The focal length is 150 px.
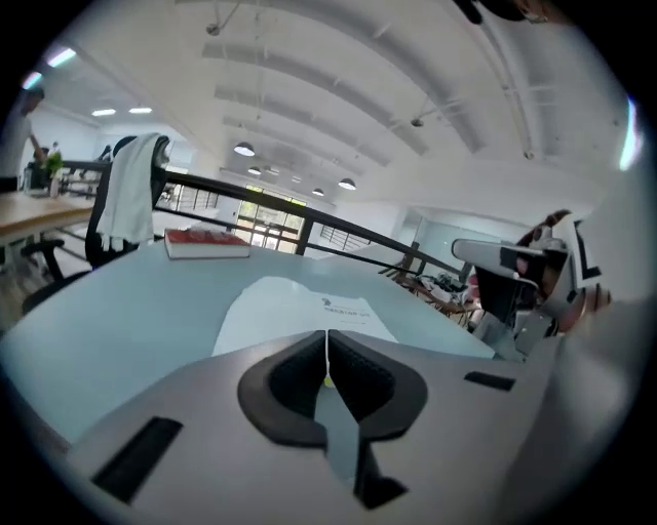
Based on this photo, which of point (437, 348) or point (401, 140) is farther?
point (401, 140)

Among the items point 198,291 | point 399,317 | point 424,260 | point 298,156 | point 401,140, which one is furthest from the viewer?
point 298,156

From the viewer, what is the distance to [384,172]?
16.442ft

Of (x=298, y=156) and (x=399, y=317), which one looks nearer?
(x=399, y=317)

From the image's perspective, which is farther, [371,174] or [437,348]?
[371,174]

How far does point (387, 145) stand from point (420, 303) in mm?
4884

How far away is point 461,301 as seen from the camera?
1.063 m

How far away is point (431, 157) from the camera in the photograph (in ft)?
10.925

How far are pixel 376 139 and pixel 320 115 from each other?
5.607 feet

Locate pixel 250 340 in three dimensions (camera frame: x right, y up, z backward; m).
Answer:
(-0.109, -0.116, -0.191)

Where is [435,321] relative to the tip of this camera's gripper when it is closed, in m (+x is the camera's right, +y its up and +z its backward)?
(0.428, -0.201, -0.418)

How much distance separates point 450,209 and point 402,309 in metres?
3.683

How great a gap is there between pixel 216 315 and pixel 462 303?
161.6 cm

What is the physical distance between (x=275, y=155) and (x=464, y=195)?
6.242 meters

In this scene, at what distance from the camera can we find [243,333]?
19.9 centimetres

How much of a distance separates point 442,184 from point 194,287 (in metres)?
4.639

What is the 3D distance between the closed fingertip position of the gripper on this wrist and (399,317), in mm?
444

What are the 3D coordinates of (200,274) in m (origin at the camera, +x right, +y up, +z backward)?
(-0.313, -0.038, -0.317)

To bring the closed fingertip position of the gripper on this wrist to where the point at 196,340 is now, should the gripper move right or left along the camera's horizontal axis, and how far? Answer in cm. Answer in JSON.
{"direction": "left", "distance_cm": 19.0}

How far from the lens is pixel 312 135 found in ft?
13.691

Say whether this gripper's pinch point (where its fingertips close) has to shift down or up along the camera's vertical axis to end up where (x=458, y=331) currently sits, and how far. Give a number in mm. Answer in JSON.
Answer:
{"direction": "down", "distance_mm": 248}

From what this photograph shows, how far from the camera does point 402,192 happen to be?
13.736 ft

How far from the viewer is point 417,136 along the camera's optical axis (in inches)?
115.46

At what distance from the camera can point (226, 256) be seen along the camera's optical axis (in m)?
0.459

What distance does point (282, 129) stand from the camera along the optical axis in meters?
4.058

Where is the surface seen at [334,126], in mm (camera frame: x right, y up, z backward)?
(180, 3857, -3688)

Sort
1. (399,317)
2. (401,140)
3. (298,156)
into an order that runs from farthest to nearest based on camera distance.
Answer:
(298,156) → (401,140) → (399,317)
